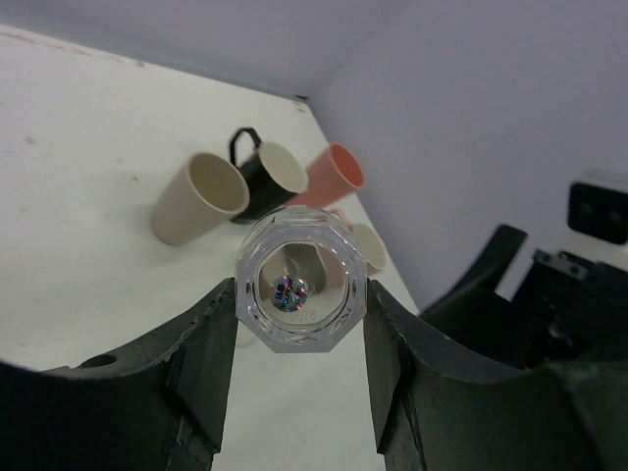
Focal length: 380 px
Which of the image's two halves, left or right, should you print if you want the greyish-beige cup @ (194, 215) in the print?
(A) right (B) left
=> B
In Hebrew reading order, which of the salmon-pink tumbler or the greyish-beige cup would be read last?
(A) the greyish-beige cup (B) the salmon-pink tumbler
=> A
If the greyish-beige cup and the salmon-pink tumbler were towed in a line straight toward the camera, would the salmon-pink tumbler be in front?
(A) yes (B) no
=> B
For an observer way out past the greyish-beige cup and the salmon-pink tumbler, facing the camera, which would be the foreground object, the greyish-beige cup or the salmon-pink tumbler?
(A) the salmon-pink tumbler (B) the greyish-beige cup
=> A
